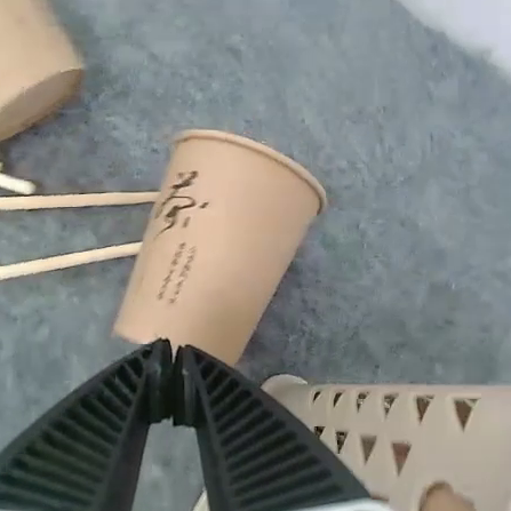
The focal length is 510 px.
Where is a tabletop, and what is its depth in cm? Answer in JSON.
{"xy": [436, 225], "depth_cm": 31.1}
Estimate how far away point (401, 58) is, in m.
0.33
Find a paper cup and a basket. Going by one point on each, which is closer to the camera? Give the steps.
Paper cup: at (218, 241), depth ~ 19.6 cm
Basket: at (390, 436), depth ~ 15.2 cm
Depths: 15.2 < 19.6
Closer to the camera: basket
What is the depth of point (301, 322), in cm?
26.8
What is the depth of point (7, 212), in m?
0.23
